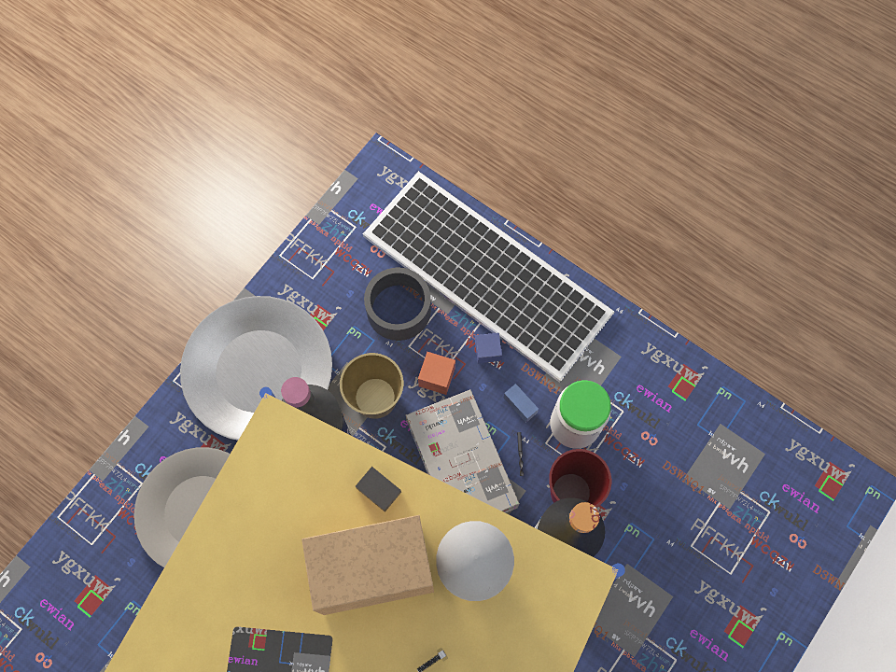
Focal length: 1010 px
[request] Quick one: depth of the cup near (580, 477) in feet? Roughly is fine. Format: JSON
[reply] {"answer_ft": 5}
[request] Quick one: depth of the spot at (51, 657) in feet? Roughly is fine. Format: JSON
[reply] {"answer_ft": 4}
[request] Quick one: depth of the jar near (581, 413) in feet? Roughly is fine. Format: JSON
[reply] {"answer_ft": 4}
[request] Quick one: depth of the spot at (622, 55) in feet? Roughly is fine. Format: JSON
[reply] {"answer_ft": 8}
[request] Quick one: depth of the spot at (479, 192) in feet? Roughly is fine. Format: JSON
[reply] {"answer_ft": 8}
